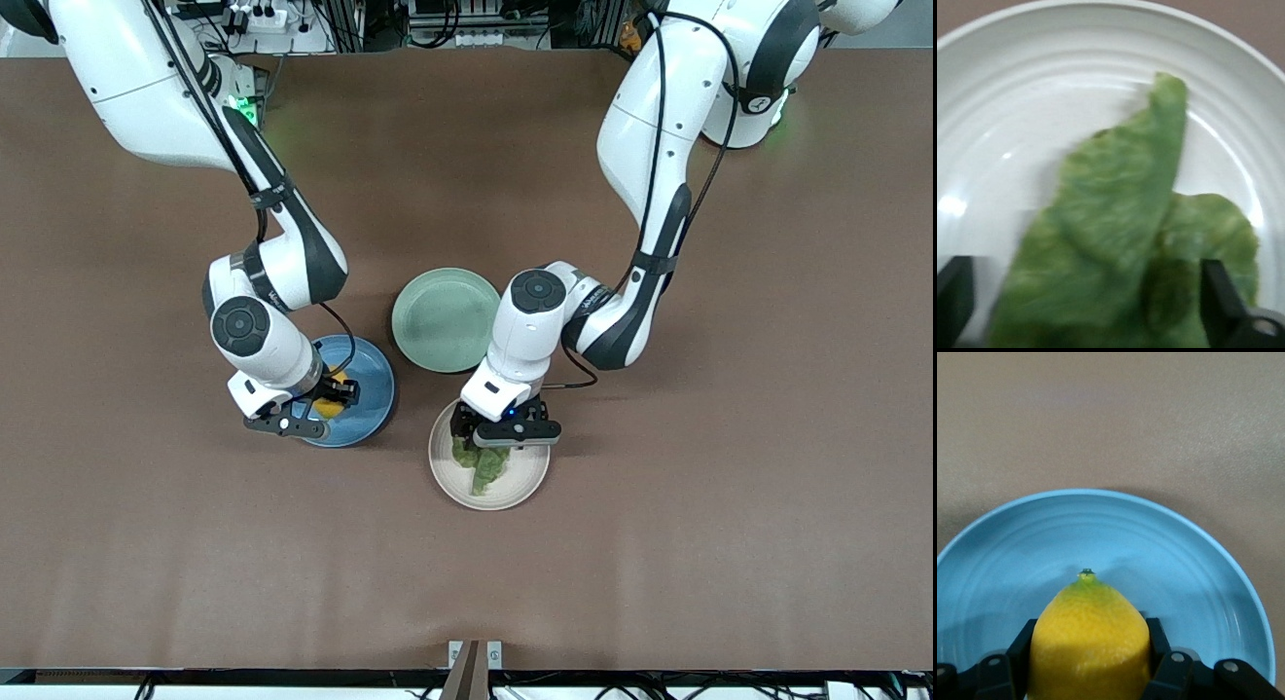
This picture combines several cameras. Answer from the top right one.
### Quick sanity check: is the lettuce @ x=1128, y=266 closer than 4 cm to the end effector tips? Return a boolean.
True

